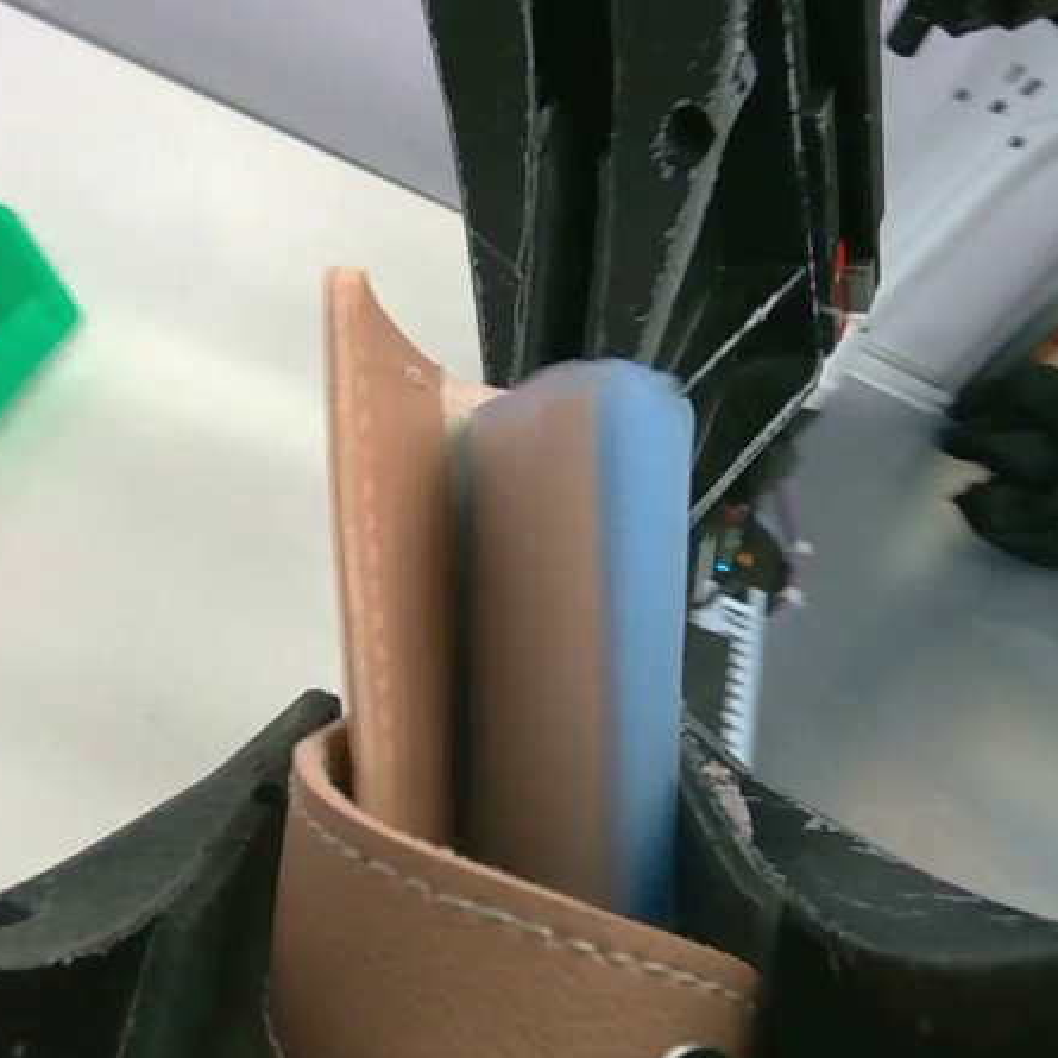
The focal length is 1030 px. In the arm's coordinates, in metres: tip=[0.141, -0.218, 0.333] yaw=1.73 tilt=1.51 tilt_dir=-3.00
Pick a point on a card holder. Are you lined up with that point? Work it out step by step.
Card holder: pixel (481, 1009)
Where the gripper would land, going straight down: (481, 702)
Gap right in the picture ≈ -0.016 m
Gap up in the picture ≈ -0.054 m
Picture right, in the arm's axes = (cos(yaw), sin(yaw)) = (cos(1.73), sin(1.73)) = (-0.159, 0.987)
Picture up, in the arm's axes = (-sin(yaw), cos(yaw)) = (-0.987, -0.159)
Move = gap right × picture right + gap up × picture up = -0.016 × (-0.159, 0.987) + (-0.054) × (-0.987, -0.159) = (0.056, -0.007) m
Target = tip + move = (0.141, -0.218) + (0.056, -0.007) = (0.197, -0.225) m
Distance to move = √(0.056² + (-0.007)²) = 0.056 m
Lined up (within 0.02 m)? 0.056 ≥ 0.02, so no
